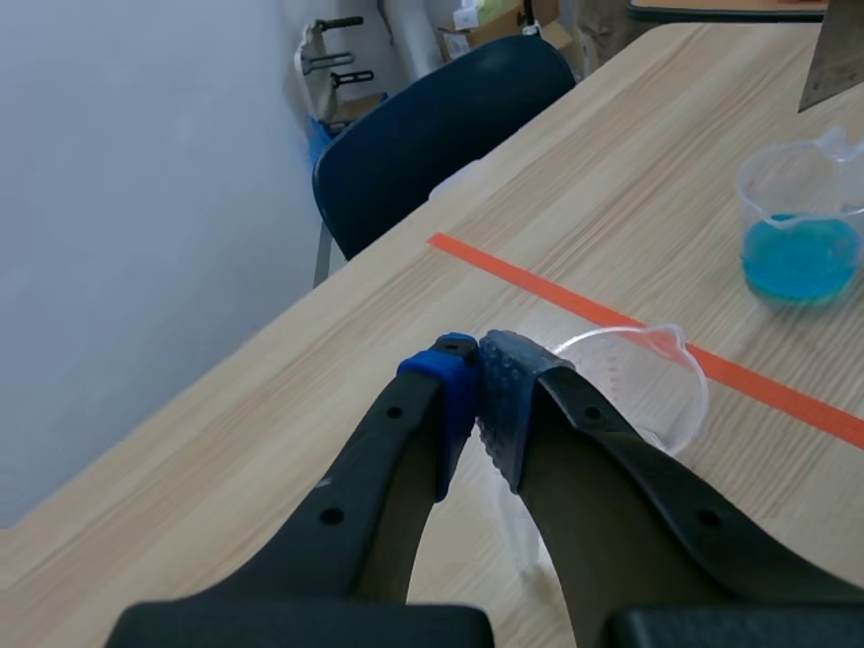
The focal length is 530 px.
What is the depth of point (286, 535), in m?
0.065
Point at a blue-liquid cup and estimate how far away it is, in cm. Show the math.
Position in the image: (802, 188)
Edge pixels: (801, 142), (801, 301)
Size in pixels = 301 - 142 = 159 px
Real size ≈ 11.6 cm
Distance from the camera = focal length · real size / size in pixels = 530 · 11.6 / 159 = 38.7 cm
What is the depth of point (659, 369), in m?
0.323
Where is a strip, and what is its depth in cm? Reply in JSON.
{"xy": [834, 421], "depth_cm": 32.8}
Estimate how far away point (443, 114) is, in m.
0.733
